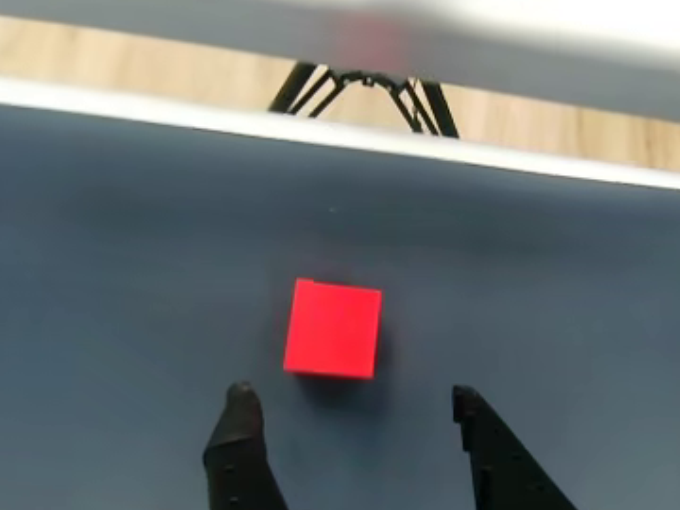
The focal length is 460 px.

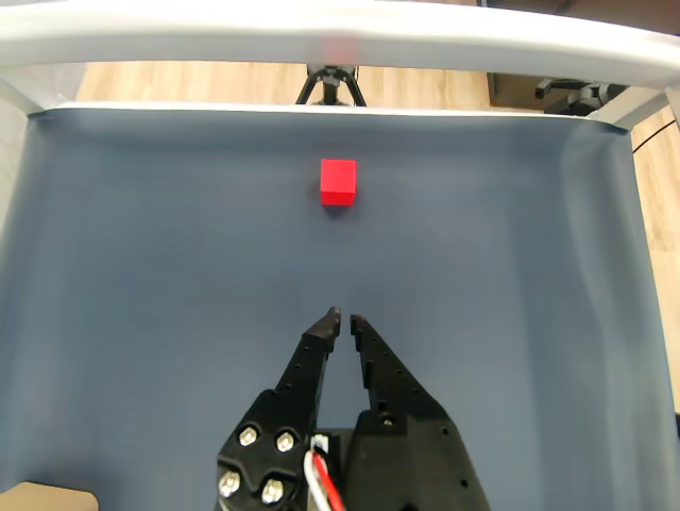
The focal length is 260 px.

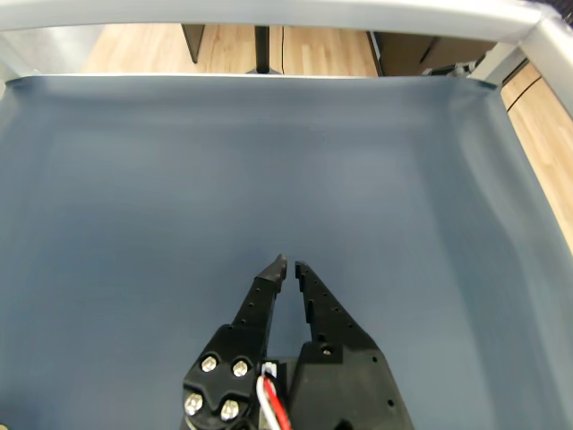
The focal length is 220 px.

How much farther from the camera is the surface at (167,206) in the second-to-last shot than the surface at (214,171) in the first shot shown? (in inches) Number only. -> 1.3
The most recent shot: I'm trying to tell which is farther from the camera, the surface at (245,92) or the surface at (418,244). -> surface at (245,92)
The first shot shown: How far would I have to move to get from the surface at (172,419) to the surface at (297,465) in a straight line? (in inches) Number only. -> 1.9
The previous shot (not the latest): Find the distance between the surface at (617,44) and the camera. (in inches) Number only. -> 8.0
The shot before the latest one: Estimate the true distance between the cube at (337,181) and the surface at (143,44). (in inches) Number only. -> 6.8
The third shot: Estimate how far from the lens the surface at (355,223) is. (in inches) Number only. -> 8.0
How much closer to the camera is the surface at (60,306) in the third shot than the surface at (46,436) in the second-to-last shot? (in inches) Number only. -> 1.4
